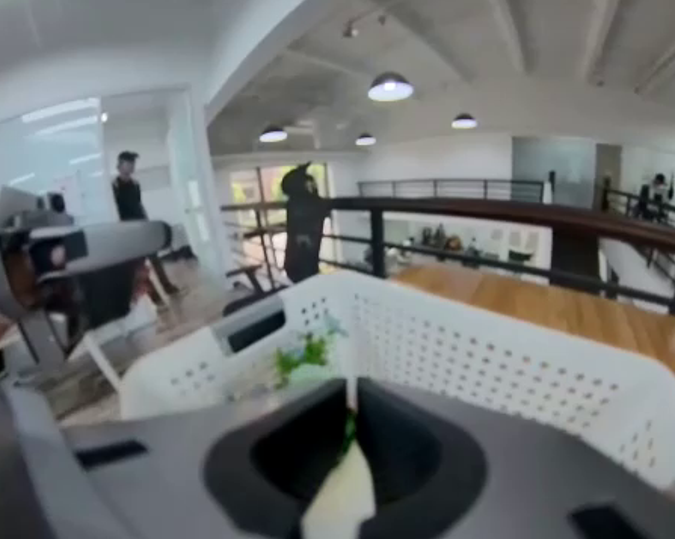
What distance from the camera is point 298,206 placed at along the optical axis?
1126 millimetres

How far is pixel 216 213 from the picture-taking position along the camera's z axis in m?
2.426

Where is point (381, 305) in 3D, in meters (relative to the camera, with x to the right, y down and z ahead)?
(0.050, 0.041, 0.251)

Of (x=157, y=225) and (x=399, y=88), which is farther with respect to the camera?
(x=399, y=88)

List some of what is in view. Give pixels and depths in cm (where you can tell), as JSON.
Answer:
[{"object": "flowers", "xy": [302, 354]}, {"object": "basket", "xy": [526, 364], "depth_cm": 14.5}]

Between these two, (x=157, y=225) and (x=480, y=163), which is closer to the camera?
(x=157, y=225)

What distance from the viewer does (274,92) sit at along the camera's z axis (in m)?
4.354

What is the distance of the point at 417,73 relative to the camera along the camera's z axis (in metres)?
3.929

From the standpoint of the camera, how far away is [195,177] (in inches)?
87.51

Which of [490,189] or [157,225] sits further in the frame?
[490,189]

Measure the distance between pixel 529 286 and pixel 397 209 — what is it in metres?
0.602

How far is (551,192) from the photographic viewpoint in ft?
11.481

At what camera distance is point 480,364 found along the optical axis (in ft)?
0.580

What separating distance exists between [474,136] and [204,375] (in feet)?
23.674

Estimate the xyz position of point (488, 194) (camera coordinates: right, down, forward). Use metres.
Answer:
(4.145, -2.088, 5.321)

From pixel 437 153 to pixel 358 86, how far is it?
115.72 inches

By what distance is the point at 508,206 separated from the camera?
0.647 meters

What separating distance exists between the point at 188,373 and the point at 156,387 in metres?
0.032
